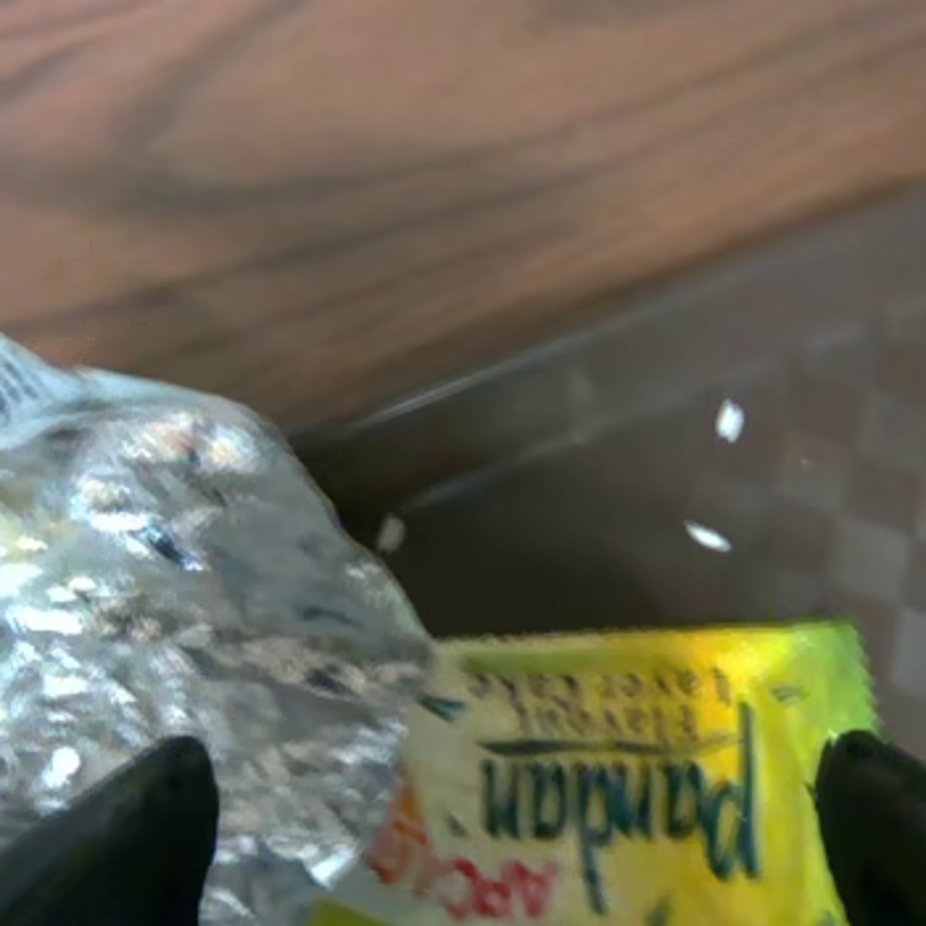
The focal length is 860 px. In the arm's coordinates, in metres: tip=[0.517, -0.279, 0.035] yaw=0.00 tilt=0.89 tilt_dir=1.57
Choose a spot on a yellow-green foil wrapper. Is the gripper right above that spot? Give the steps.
Yellow-green foil wrapper: pixel (542, 795)
Where the gripper would land: (511, 797)
Error right in the image ≈ 0.004 m
Error up in the image ≈ 0.000 m
Image right, in the arm's axes = (cos(yaw), sin(yaw)) = (cos(0.00), sin(0.00)) = (1.000, 0.000)
Image up, in the arm's axes = (-sin(yaw), cos(yaw)) = (0.000, 1.000)
Move = error right × image right + error up × image up = 0.004 × (1.000, 0.000) + 0.000 × (0.000, 1.000) = (0.004, 0.000) m
Target = tip + move = (0.517, -0.279) + (0.004, 0.000) = (0.521, -0.279) m
Length of the move = √(0.004² + 0.000²) = 0.004 m
Lined up (within 0.02 m)? 0.004 < 0.02, so yes
